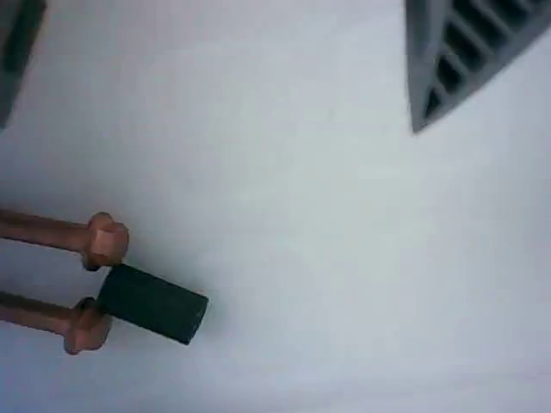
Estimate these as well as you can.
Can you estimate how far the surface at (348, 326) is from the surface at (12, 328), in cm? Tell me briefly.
Close to 22.2 cm.
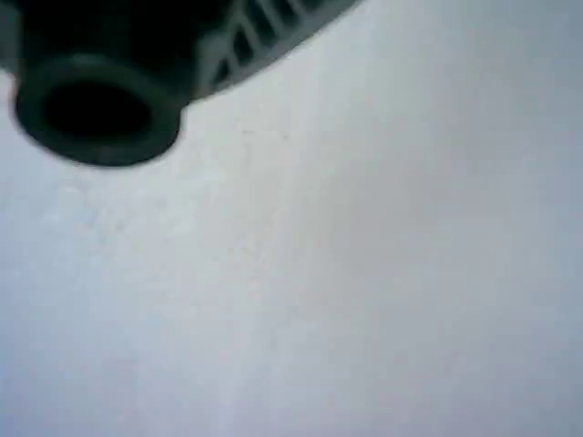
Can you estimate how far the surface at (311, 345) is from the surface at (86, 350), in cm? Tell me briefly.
Close to 16.0 cm.
